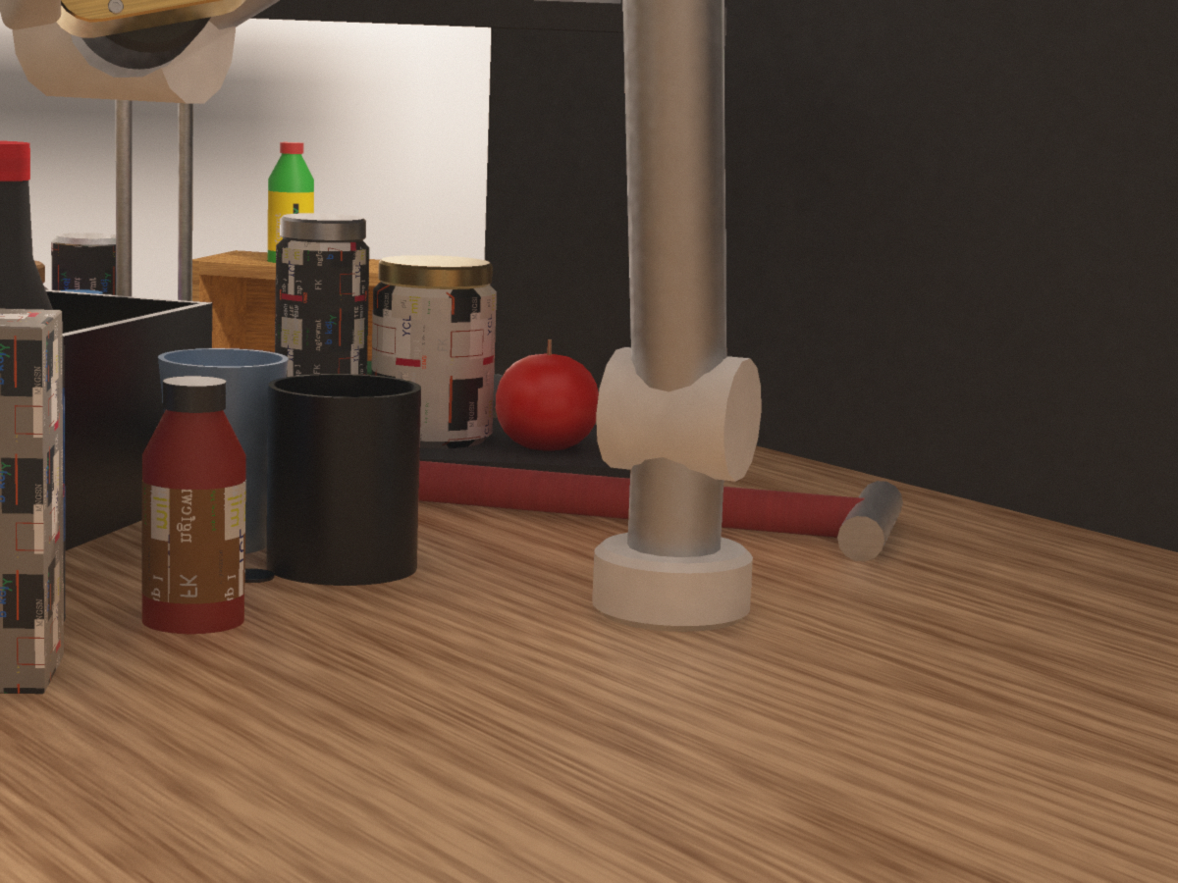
Input: distance from camera to the surface at (488, 500)?
Output: 1353 mm
Input: How much more depth does the jar seen at (322, 293) have than the mug seen at (343, 479)?
Output: 309 mm
Input: I'd like the distance from the camera to the surface at (435, 506).
Output: 1361 mm
Input: How far is the coin seen at (258, 575) from where the picture was taken?
Output: 1165 mm
Input: What is the distance between the camera and the surface at (207, 369)?
Output: 1185 mm
